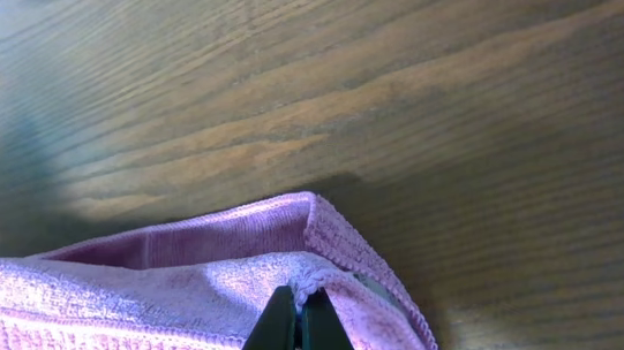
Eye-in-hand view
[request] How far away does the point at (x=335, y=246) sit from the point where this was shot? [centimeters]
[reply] 15.4
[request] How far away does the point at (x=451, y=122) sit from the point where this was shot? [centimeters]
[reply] 16.1
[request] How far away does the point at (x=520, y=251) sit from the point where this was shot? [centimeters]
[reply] 13.9
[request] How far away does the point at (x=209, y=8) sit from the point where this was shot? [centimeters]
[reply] 23.9
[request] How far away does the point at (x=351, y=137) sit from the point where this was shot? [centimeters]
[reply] 17.7
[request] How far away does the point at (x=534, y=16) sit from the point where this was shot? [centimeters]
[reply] 15.9
